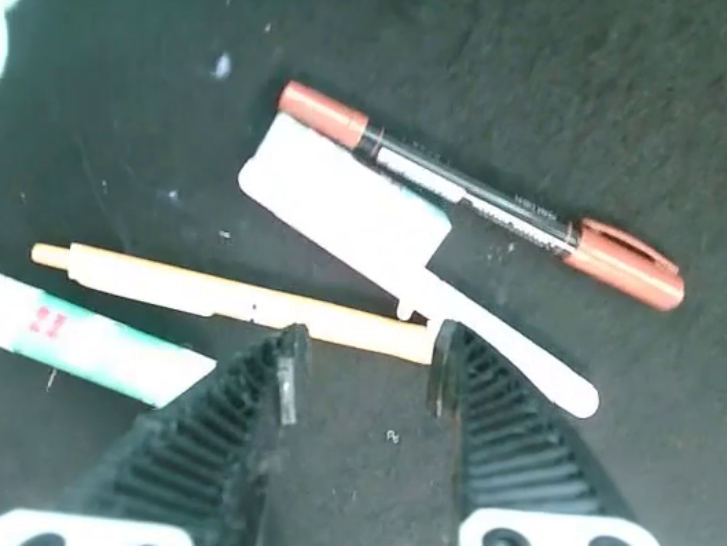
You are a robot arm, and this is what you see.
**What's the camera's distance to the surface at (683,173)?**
Roughly 209 mm from the viewpoint.

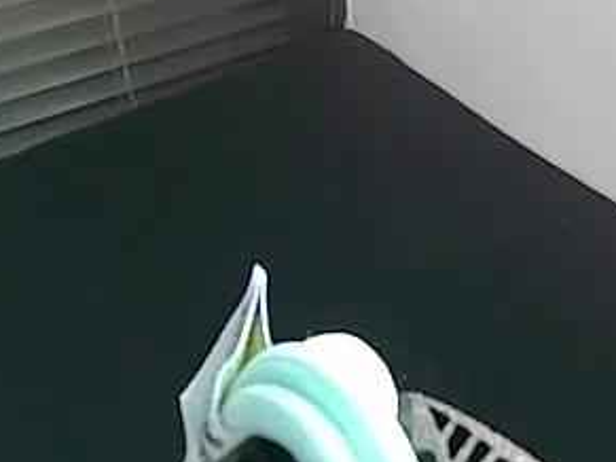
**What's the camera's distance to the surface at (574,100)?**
Roughly 601 mm from the viewpoint.

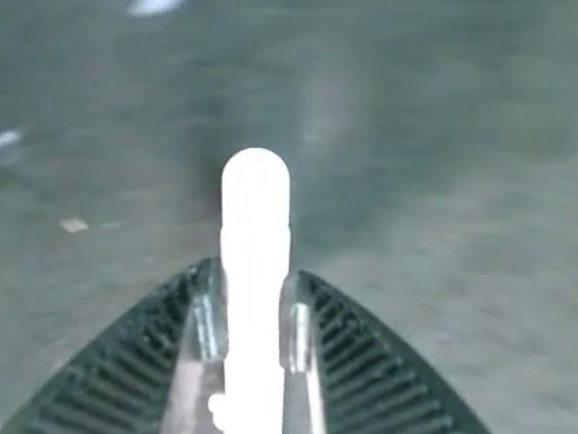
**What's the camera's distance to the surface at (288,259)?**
Roughly 138 mm from the viewpoint.

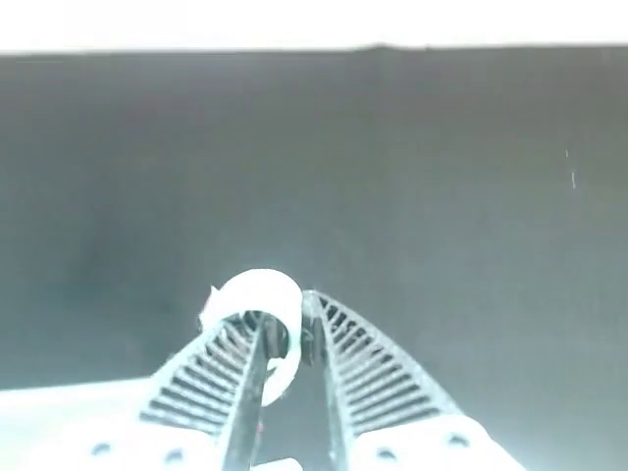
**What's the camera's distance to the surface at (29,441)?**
Roughly 298 mm from the viewpoint.

